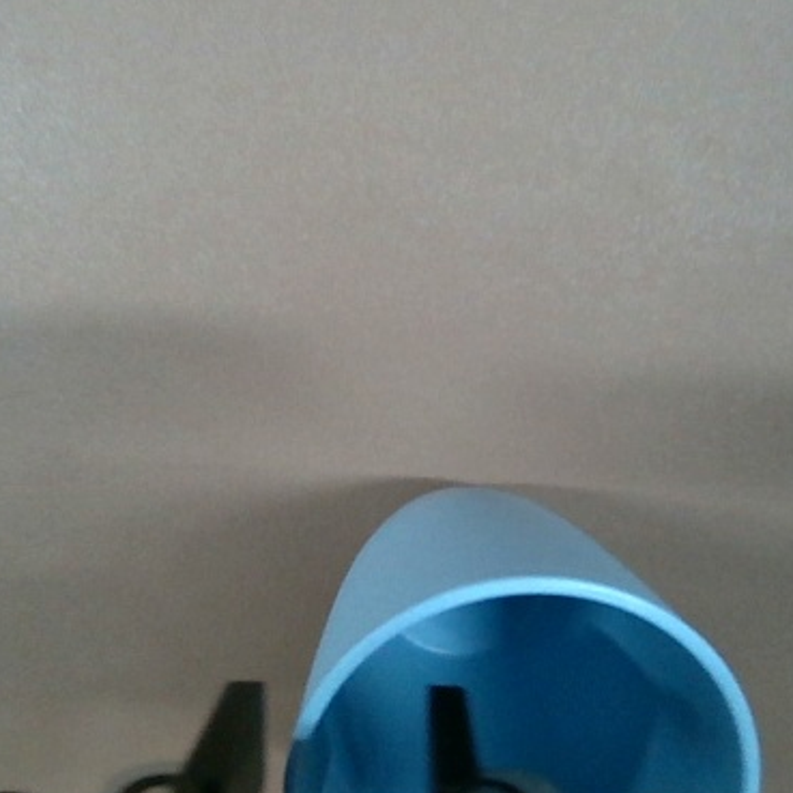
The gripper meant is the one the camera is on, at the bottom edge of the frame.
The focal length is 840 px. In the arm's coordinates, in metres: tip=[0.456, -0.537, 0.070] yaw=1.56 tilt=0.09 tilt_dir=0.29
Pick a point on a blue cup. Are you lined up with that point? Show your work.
Blue cup: pixel (478, 592)
Going straight down, the gripper lands at: (343, 764)
Error right in the picture ≈ 0.024 m
Error up in the picture ≈ 0.044 m
Picture right, in the arm's axes = (cos(yaw), sin(yaw)) = (cos(1.56), sin(1.56)) = (0.011, 1.000)
Picture up, in the arm's axes = (-sin(yaw), cos(yaw)) = (-1.000, 0.011)
Move = error right × picture right + error up × picture up = 0.024 × (0.011, 1.000) + 0.044 × (-1.000, 0.011) = (-0.044, 0.024) m
Goal = tip + move = (0.456, -0.537) + (-0.044, 0.024) = (0.412, -0.513) m
Distance to move = √((-0.044)² + 0.024²) = 0.050 m
Lined up (within 0.02 m)? 0.050 ≥ 0.02, so no
